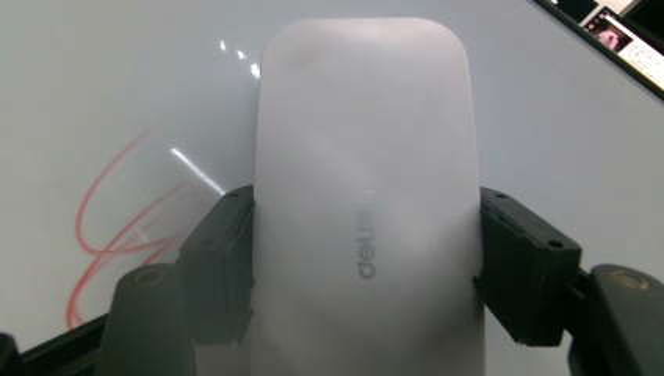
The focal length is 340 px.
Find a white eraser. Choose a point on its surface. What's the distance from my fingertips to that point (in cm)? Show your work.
Where the fingertips would meet: at (358, 207), depth ≈ 11.2 cm
White eraser: at (367, 246), depth ≈ 8.6 cm
Ahead = object depth - fingertip depth = 8.6 - 11.2 = -2.6 cm
Right of the fingertips ≈ 0.0 cm
Down from the fingertips ≈ 0.8 cm
Distance = √(ahead² + right² + down²) = √((-2.6)² + 0.0² + 0.8²) = 2.7 cm
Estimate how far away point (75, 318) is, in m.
0.115
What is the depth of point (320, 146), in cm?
9.2
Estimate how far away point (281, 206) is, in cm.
9.0
